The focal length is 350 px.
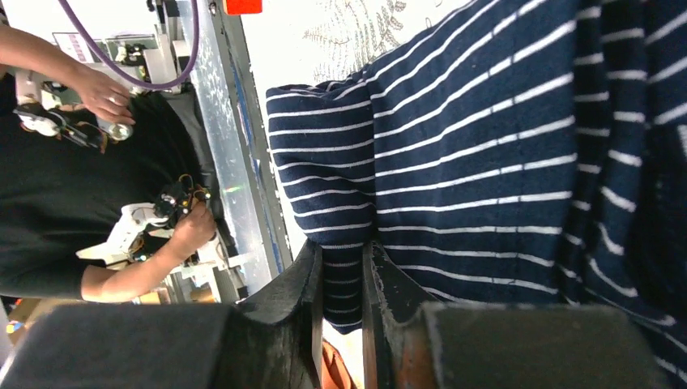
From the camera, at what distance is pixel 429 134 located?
10.1cm

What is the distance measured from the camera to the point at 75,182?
0.826 metres

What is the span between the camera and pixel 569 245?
2.92 inches

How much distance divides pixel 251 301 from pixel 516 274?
6.4cm

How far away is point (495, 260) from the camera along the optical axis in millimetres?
90

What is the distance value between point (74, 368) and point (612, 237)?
0.274 feet

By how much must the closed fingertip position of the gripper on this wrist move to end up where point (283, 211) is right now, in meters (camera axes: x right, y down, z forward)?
(-0.058, -0.006, 0.180)

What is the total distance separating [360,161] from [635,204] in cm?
7.7

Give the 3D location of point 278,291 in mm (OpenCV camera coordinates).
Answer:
(-16, 22, 84)

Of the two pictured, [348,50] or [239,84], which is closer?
[348,50]

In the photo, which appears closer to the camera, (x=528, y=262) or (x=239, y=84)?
(x=528, y=262)

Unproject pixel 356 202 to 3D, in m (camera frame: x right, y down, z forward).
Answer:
(0.003, 0.001, 0.123)

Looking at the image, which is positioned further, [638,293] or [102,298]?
[102,298]

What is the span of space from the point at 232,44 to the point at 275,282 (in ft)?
1.034

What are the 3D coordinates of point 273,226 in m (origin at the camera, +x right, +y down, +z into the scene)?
(-0.080, 0.031, 0.384)

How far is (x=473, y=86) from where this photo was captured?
0.081m

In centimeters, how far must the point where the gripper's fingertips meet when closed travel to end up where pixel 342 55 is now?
8.3

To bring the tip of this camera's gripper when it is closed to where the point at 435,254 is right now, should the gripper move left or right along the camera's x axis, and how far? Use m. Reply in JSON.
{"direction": "right", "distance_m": 0.028}

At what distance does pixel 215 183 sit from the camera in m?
0.983

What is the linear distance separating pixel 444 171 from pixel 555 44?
4.1 centimetres

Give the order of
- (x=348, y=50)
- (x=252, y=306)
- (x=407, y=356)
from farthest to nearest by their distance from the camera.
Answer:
1. (x=348, y=50)
2. (x=252, y=306)
3. (x=407, y=356)

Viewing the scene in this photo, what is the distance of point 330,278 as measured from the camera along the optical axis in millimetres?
126

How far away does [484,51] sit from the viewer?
7.6 centimetres

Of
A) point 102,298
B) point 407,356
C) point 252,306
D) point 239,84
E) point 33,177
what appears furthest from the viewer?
point 102,298

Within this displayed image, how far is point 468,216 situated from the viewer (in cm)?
9.4

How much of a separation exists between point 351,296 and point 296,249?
19.8 cm

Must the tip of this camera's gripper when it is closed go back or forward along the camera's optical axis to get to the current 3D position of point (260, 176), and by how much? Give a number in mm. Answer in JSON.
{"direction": "forward", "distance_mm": 228}
